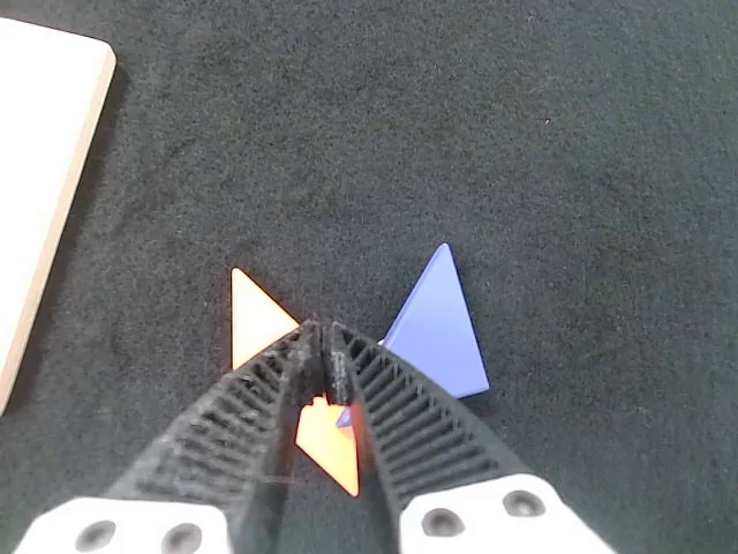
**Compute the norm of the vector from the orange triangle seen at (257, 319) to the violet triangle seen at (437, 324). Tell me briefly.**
The distance is about 5.6cm.

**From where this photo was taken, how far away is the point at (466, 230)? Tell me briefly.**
It's 18.8cm away.

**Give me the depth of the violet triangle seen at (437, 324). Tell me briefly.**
Maybe 16.0cm.

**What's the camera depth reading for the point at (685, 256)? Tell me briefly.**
It's about 20.0cm away.

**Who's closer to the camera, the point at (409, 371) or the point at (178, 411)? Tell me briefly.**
The closer one is the point at (409, 371).

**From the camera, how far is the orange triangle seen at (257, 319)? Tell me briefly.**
16.3cm from the camera.

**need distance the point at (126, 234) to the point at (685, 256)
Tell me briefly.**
I'd say 20.1cm.

